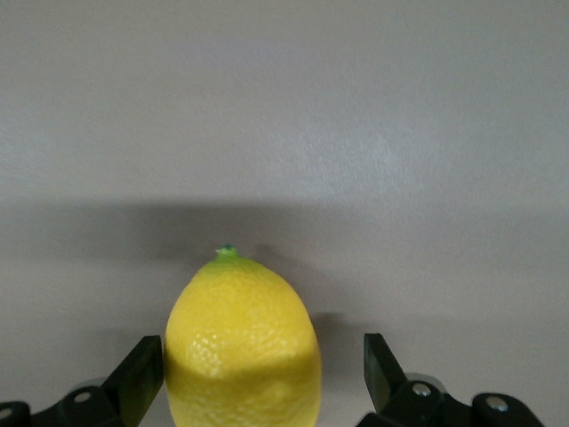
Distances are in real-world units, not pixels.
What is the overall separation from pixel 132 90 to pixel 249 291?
0.111 meters

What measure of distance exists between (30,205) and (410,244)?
0.187 metres

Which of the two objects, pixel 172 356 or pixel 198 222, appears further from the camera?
pixel 198 222

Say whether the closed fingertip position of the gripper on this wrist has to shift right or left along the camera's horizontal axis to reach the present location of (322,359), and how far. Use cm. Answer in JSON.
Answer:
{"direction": "right", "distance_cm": 2.9}

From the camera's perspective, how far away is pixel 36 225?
0.167 metres

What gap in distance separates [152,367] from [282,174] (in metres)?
0.101

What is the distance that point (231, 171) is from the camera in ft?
0.548

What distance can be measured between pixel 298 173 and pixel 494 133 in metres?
0.099

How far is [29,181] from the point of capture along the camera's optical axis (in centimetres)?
16.5

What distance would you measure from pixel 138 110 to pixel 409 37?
0.135m

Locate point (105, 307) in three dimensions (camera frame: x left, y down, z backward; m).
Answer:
(0.090, 0.046, -0.170)

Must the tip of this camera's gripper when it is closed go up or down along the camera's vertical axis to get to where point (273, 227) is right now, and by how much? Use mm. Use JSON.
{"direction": "up", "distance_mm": 54}

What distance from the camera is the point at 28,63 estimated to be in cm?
16.2

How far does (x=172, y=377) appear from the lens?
0.438ft

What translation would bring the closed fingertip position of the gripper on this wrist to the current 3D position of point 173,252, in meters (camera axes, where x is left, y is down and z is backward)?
(0.045, -0.041, -0.005)

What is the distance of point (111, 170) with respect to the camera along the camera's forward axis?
0.166 metres

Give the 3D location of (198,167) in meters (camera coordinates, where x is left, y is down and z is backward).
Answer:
(0.043, -0.023, -0.166)

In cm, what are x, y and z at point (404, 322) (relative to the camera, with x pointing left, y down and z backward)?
(-6.0, 5.4, -17.3)

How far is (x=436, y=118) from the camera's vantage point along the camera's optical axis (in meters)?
0.167

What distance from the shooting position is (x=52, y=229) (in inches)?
6.57

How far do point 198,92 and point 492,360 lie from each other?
7.87 inches

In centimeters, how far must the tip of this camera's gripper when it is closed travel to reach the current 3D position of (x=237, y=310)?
4.2

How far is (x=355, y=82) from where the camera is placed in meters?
0.166

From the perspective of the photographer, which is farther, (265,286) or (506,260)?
(506,260)
